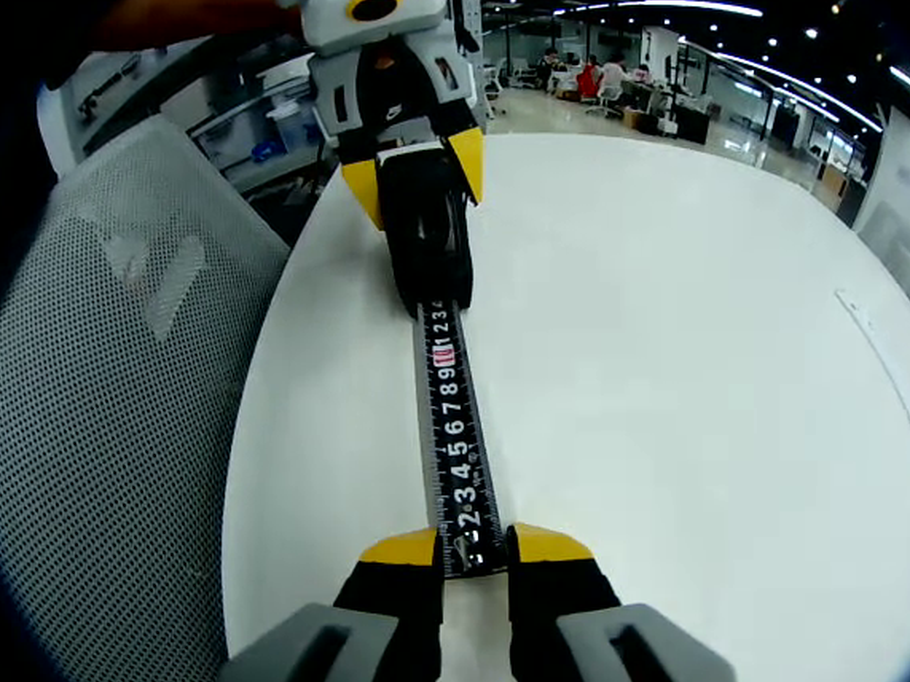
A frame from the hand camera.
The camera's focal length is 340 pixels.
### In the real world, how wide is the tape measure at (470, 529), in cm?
2.4 cm.

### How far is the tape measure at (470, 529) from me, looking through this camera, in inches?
4.6 in.

